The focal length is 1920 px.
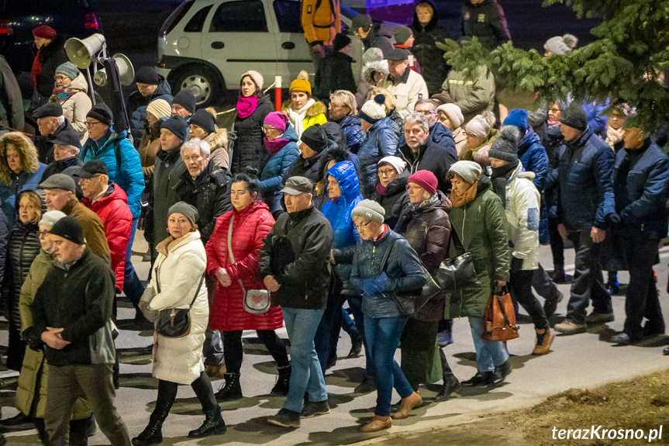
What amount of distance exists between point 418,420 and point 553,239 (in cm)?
775

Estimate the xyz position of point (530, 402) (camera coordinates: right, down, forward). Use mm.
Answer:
(1665, 1520, 16297)

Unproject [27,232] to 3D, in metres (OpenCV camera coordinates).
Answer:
(-2.40, 0.07, 14.98)

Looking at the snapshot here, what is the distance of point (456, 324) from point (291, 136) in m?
2.88

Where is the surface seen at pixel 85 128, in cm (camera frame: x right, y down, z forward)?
(-308, -117, 2380)

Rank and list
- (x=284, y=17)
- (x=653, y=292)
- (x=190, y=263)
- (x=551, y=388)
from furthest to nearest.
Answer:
(x=284, y=17) > (x=653, y=292) > (x=551, y=388) > (x=190, y=263)

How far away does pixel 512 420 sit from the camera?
15.3 metres

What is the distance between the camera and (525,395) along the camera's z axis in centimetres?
1662

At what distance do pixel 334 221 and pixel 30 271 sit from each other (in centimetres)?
352

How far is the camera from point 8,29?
36000mm

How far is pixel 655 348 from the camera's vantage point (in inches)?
761

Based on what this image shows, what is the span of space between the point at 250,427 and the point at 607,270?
818 cm

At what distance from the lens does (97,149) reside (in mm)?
19656

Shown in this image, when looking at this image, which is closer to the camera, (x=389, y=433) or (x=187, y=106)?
(x=389, y=433)

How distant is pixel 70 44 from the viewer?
82.3 ft

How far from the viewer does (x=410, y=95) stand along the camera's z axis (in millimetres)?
25437

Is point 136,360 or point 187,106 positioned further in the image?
point 187,106

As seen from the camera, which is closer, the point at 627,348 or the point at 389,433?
the point at 389,433

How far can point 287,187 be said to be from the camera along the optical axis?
599 inches

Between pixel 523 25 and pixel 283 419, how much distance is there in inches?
2056

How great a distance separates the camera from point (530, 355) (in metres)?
18.9

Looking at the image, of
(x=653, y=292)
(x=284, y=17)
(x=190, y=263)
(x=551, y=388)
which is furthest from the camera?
(x=284, y=17)

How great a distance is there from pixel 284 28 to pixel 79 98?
10812mm
